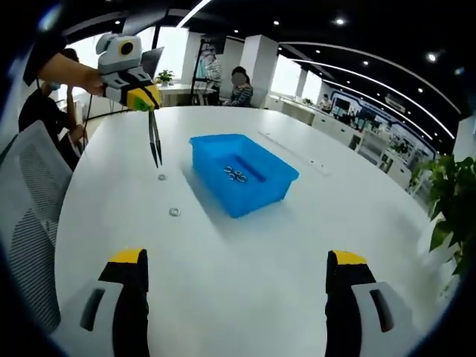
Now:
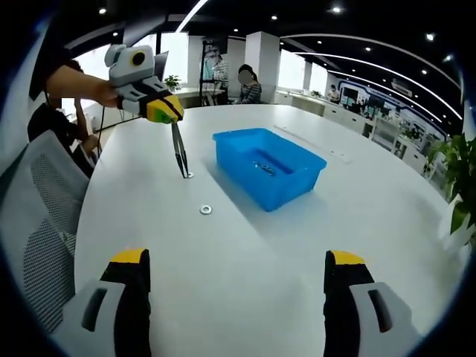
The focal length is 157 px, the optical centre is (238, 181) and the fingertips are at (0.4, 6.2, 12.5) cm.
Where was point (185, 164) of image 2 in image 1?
[159, 155]
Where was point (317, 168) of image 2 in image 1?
[289, 179]
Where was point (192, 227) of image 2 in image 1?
[160, 229]
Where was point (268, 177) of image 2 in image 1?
[239, 184]
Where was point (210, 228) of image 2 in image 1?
[177, 230]
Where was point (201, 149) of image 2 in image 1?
[179, 151]
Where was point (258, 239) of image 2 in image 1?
[222, 245]
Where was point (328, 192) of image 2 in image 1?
[301, 202]
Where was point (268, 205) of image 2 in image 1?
[235, 212]
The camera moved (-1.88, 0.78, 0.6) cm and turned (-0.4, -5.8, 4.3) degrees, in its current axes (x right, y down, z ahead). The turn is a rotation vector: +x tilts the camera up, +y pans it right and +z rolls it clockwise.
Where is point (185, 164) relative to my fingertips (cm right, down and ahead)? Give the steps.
Same point in image 1: (159, 155)
Lens distortion: small
Without the rotation = (159, 155) rotated by (0.4, 5.8, -4.3) degrees = (176, 160)
Disparity in x = 176 - 185 = -9 px, too small to triangulate
Depth ≈ 22.8 cm
Right of the camera ≈ -8.1 cm
Down from the camera ≈ -2.6 cm
Offset = (right, down, depth) - fingertips = (-8.1, -2.6, 22.8) - (0.4, 6.2, 12.5) = (-8.5, -8.8, 10.3) cm
Is that point where the fingertips would close? no
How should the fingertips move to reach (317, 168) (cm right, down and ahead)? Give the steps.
Same point in image 1: (289, 179)
Lens distortion: too large to triangulate
Depth ≈ 20.2 cm
Right of the camera ≈ 11.2 cm
Down from the camera ≈ -1.9 cm
Offset = (right, down, depth) - fingertips = (11.2, -1.9, 20.2) - (0.4, 6.2, 12.5) = (10.8, -8.1, 7.7) cm
Is that point where the fingertips would close? no
